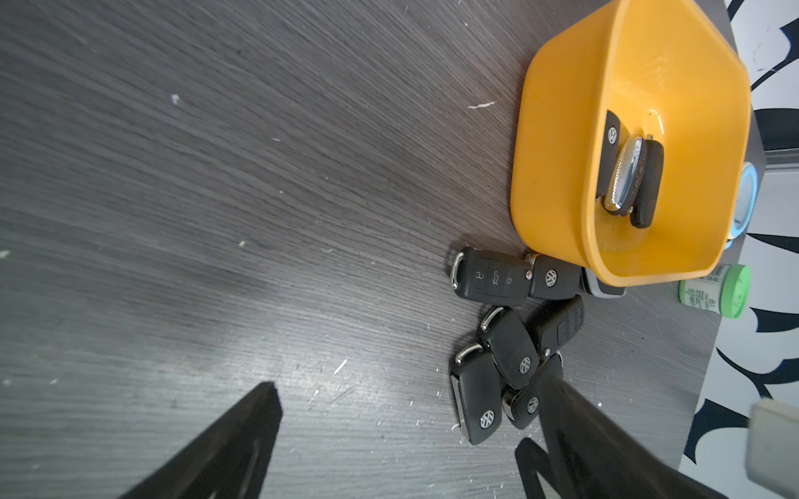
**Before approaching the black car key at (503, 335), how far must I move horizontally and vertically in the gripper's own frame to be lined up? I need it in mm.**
right: 70 and down: 59

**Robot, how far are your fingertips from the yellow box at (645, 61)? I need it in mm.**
298

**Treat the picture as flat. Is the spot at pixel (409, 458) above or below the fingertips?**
below

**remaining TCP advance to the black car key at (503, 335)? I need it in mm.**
88

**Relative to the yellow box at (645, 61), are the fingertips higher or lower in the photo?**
lower

